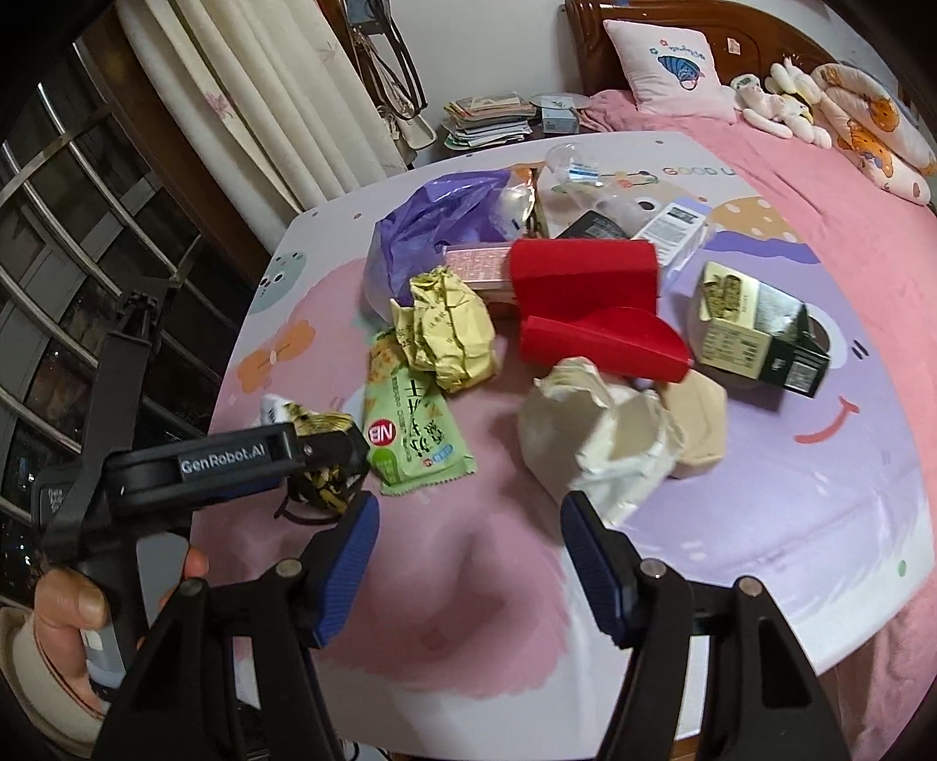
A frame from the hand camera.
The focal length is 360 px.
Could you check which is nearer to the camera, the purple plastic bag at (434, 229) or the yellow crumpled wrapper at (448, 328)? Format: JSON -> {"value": "yellow crumpled wrapper"}
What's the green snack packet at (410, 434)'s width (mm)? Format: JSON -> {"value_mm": 56}
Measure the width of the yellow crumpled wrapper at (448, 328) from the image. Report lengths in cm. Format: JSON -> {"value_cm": 5.8}
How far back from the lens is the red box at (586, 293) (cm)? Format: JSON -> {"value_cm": 19.3}
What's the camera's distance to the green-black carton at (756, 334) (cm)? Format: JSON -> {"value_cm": 15.1}
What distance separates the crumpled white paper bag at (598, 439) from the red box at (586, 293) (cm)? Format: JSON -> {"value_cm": 9.8}
